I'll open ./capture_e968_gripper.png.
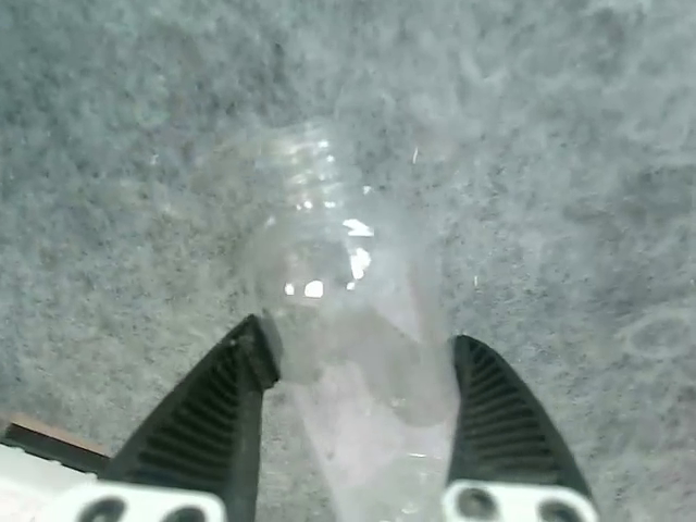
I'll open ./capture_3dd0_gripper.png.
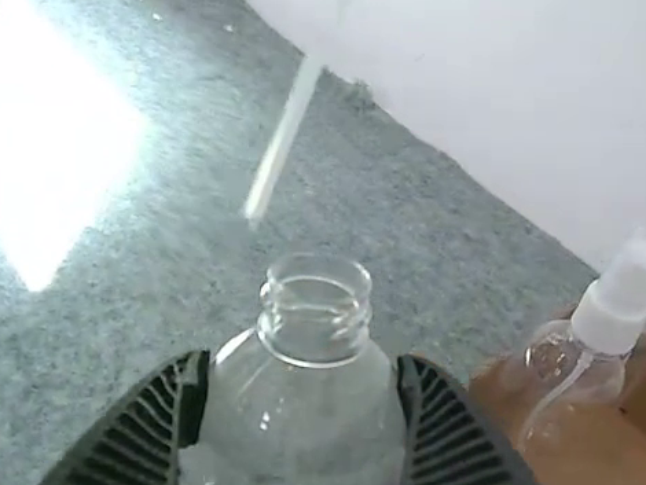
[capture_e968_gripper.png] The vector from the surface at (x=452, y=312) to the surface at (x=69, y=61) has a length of 12.9 cm.
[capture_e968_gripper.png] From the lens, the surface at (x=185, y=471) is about 8.2 cm away.
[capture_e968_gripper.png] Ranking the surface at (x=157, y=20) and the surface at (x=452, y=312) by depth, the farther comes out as the surface at (x=452, y=312).
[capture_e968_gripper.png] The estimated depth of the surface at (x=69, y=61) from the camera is 12.9 cm.
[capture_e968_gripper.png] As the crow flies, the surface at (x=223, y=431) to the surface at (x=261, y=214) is 6.9 cm.
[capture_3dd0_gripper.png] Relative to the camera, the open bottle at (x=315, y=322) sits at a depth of 11.9 cm.
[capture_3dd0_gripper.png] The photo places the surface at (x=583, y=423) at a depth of 30.8 cm.
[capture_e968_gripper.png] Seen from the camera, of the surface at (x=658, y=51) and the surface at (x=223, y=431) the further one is the surface at (x=658, y=51).
